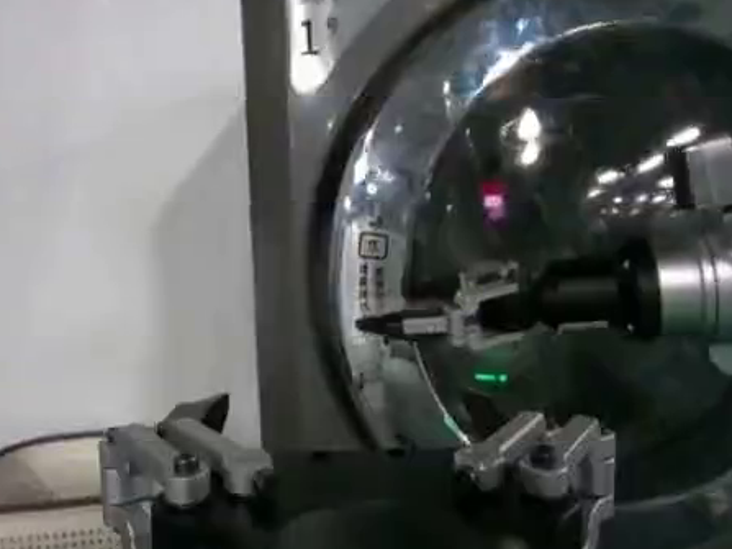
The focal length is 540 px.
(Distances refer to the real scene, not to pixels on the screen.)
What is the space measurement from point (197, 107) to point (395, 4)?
0.898 m

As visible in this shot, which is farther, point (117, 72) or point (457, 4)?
point (117, 72)

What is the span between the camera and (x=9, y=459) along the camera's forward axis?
2.938ft

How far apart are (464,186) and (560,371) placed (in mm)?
215

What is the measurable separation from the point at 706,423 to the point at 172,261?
108.9 cm

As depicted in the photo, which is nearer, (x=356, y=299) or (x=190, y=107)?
(x=356, y=299)

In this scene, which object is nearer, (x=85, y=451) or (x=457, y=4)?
(x=457, y=4)

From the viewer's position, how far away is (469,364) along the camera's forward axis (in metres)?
0.553

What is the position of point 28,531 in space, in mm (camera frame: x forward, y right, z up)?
(734, -483, -369)

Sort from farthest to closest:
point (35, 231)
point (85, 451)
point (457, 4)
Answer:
1. point (35, 231)
2. point (85, 451)
3. point (457, 4)

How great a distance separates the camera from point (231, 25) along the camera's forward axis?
128.0cm

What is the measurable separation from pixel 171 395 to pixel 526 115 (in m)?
1.063

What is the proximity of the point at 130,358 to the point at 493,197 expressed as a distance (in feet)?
3.376

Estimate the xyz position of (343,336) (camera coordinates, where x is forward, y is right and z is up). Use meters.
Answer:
(0.535, -0.023, -0.061)

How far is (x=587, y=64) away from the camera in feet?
1.803

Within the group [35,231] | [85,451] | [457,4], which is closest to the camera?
[457,4]

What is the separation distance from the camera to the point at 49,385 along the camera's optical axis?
1243 millimetres

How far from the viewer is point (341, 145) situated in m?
0.514

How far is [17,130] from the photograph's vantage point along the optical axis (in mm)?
1214

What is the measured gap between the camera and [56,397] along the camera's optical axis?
124.5 cm

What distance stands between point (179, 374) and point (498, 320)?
102.0 cm

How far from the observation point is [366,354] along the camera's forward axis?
53.7 centimetres

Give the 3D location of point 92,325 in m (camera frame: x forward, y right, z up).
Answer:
(1.253, -0.658, -0.122)
